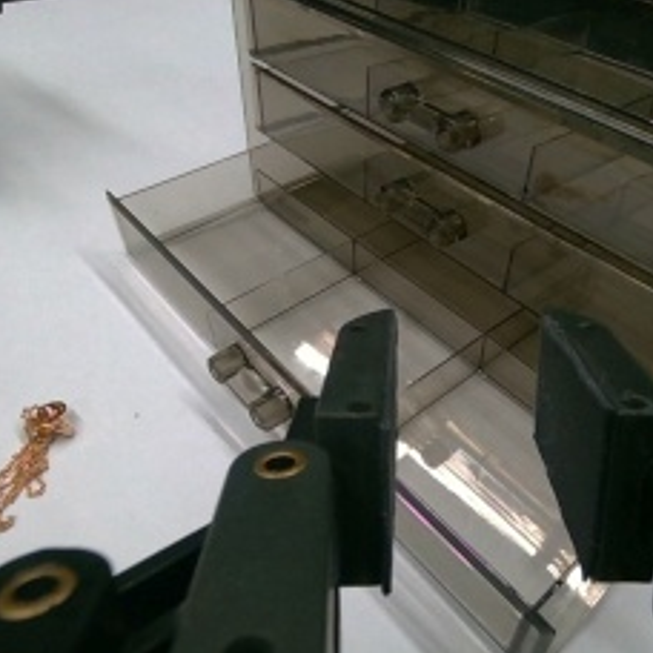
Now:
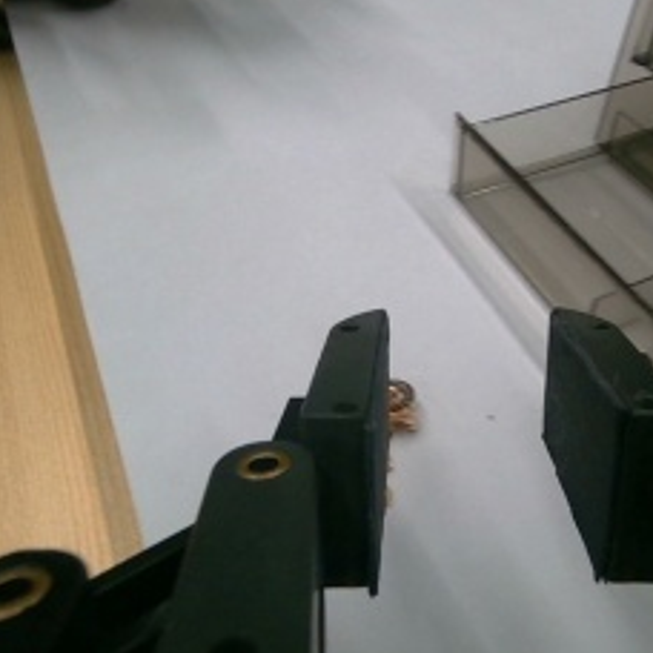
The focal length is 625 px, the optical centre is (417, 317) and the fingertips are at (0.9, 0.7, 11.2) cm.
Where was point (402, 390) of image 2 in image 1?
[56, 408]
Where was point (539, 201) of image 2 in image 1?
[171, 257]
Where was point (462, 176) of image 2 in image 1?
[129, 240]
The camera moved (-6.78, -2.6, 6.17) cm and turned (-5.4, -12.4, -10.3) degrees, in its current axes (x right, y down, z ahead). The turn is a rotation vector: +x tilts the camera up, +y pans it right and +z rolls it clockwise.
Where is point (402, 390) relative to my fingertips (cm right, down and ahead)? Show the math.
Same point in image 1: (56, 408)
Lens distortion: small
With the camera's turn undone = (56, 408) rotated by (5.4, 12.4, 10.3) degrees = (215, 295)
Shift in x = 215 - 402 = -187 px
Pixels from centre = 215 - 417 = -202 px
Depth = (focal length * move right - pixels from centre * move ahead) / shift = (625 * (-6.78) - (-202) * 6.17) / (-187) = (-4237.5 - (-1246.34)) / (-187) = -2991.16 / (-187) = 16.0 cm
Right of the camera = (x - centre x) * depth / focal length = (402 - 417) * 16.0 / 625 = -0.4 cm
Down from the camera = (y - centre y) * depth / focal length = (390 - 317) * 16.0 / 625 = 1.9 cm
From the fingertips = (right, down, depth) - fingertips = (-0.4, 1.9, 16.0) - (0.9, 0.7, 11.2) = (-1.3, 1.2, 4.8) cm
Would the fingertips close on that exact spot? no
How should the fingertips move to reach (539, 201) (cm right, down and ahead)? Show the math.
Same point in image 1: (171, 257)
Lens distortion: small
With the camera's turn undone = (171, 257) rotated by (5.4, 12.4, 10.3) degrees = (333, 172)
Shift in x = 333 - 539 = -206 px
Pixels from centre = 333 - 417 = -84 px
Depth = (focal length * move right - pixels from centre * move ahead) / shift = (625 * (-6.78) - (-84) * 6.17) / (-206) = (-4237.5 - (-518.28)) / (-206) = -3719.22 / (-206) = 18.1 cm
Right of the camera = (x - centre x) * depth / focal length = (539 - 417) * 18.1 / 625 = 3.5 cm
Down from the camera = (y - centre y) * depth / focal length = (201 - 317) * 18.1 / 625 = -3.4 cm
From the fingertips = (right, down, depth) - fingertips = (3.5, -3.4, 18.1) - (0.9, 0.7, 11.2) = (2.6, -4.1, 6.9) cm
Would the fingertips close on that exact spot? no
